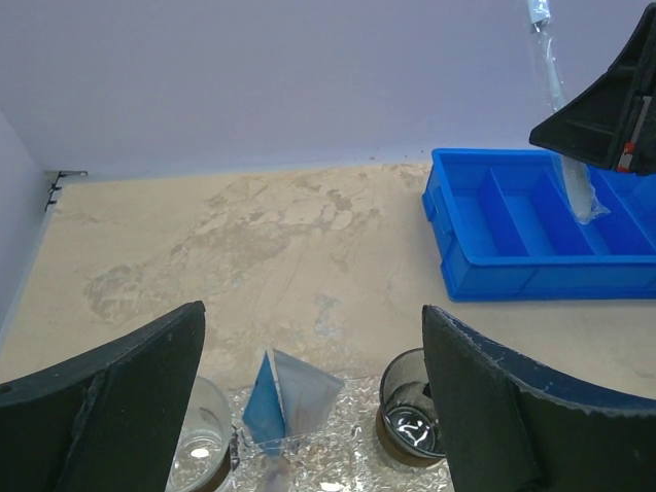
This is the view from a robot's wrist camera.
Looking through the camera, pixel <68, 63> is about 19.9 in away.
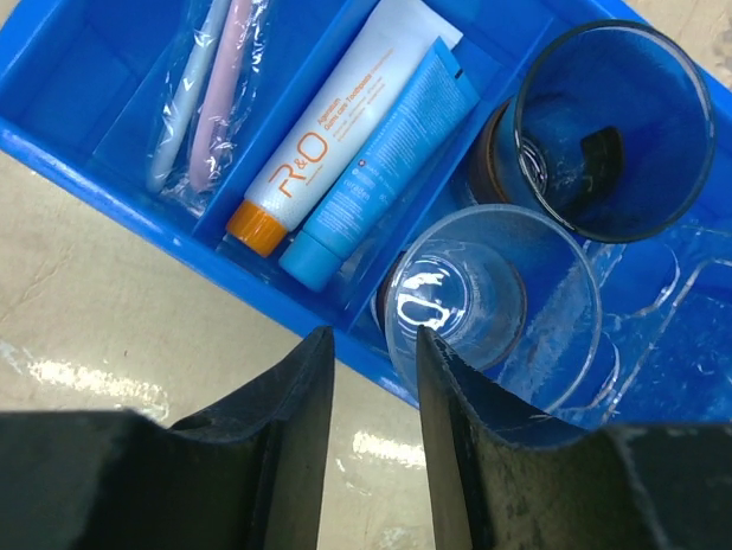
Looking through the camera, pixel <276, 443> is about 2.6 in away.
